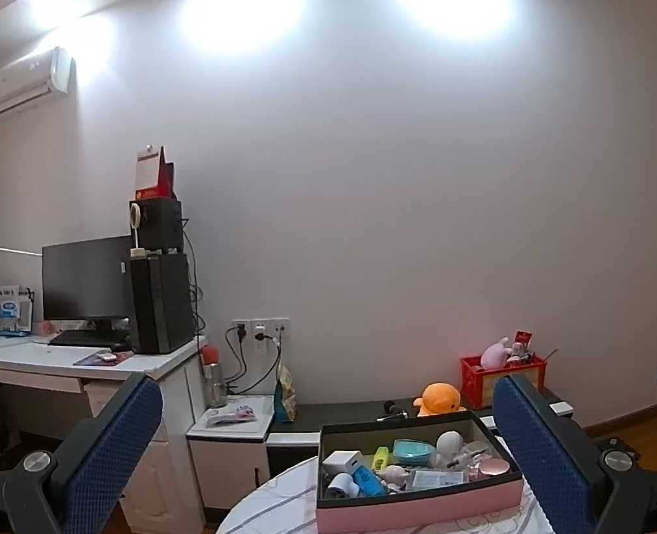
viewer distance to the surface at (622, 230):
1.59 m
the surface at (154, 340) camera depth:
1.35 m
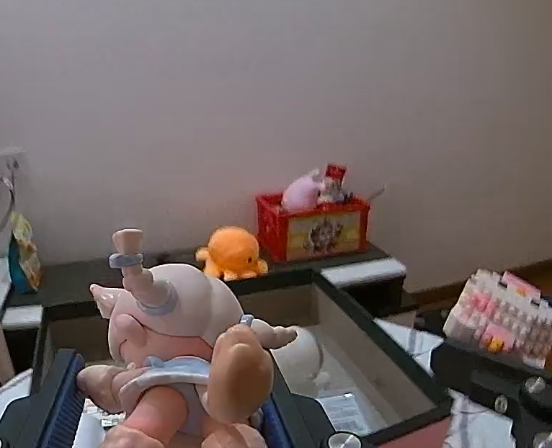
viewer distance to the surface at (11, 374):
0.97 m
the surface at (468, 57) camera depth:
1.67 m
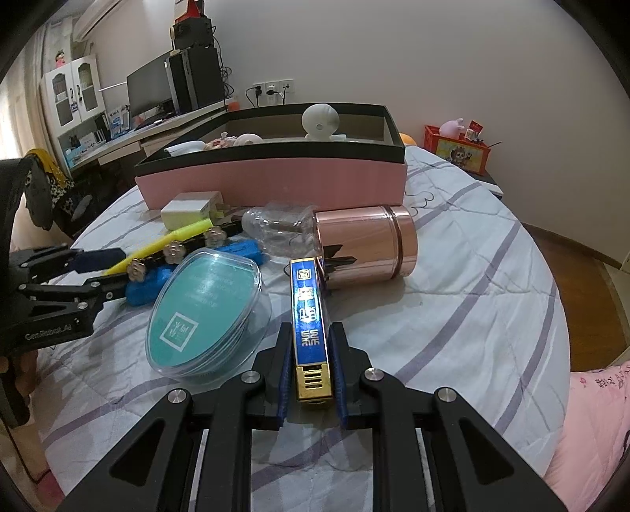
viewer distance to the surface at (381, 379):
0.07 m
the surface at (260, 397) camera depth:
0.07 m
